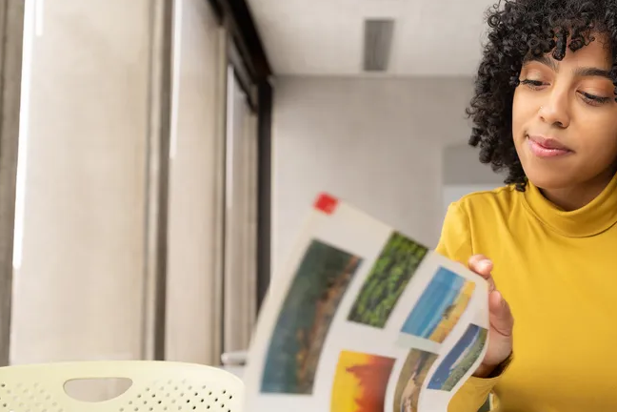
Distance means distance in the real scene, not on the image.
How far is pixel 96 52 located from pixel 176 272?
4.24 feet

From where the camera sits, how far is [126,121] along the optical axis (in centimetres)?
273

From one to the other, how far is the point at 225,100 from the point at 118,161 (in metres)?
1.95

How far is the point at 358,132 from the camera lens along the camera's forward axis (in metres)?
6.26

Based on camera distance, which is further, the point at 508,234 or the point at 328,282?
the point at 508,234

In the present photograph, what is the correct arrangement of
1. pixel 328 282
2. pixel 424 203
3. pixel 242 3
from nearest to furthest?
pixel 328 282 → pixel 242 3 → pixel 424 203

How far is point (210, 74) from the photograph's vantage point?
14.3ft

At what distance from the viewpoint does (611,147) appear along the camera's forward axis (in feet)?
3.08

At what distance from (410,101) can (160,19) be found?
357 centimetres

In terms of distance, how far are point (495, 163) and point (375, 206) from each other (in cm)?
484

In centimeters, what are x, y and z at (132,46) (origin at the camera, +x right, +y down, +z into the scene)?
(-66, -60, 282)

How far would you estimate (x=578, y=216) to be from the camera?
0.99m

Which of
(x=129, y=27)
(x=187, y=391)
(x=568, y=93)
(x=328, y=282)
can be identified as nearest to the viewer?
(x=328, y=282)

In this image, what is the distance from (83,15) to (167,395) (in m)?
1.69

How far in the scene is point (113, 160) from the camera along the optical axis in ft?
8.54

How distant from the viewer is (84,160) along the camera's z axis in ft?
7.71

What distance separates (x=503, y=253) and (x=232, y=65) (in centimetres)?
437

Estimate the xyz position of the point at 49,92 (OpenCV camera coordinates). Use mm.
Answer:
(-724, -314, 2096)

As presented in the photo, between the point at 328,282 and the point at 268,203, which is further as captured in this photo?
the point at 268,203

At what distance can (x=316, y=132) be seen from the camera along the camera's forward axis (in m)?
6.29

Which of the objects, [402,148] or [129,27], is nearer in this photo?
[129,27]

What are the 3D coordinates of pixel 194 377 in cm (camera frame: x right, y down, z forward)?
(-17, 26, 108)

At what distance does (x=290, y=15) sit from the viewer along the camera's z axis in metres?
5.06
